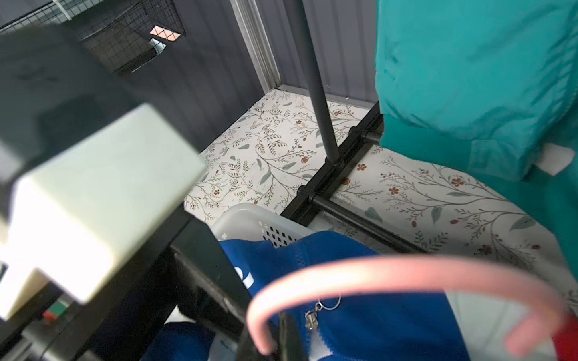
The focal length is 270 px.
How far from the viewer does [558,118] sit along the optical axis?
0.203 m

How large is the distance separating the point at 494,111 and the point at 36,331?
0.938ft

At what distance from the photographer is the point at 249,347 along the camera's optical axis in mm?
76

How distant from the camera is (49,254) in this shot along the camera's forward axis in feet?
0.153

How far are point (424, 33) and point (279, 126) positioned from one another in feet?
1.509

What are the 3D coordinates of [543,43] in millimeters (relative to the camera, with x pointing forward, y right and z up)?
(173, 156, 79)

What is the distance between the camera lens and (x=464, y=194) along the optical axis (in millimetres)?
416

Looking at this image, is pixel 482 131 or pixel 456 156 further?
pixel 456 156

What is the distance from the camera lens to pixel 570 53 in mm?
174

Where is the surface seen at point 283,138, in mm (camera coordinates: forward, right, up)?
(630, -16, 92)

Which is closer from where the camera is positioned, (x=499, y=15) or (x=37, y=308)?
(x=37, y=308)

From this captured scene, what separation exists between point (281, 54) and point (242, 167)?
343 mm

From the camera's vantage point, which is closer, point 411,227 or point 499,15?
point 499,15

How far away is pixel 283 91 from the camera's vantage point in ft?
2.506

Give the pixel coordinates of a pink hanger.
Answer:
(400, 268)

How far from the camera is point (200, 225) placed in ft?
0.421

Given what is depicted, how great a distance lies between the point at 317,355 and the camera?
0.204m

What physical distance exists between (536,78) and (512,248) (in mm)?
248
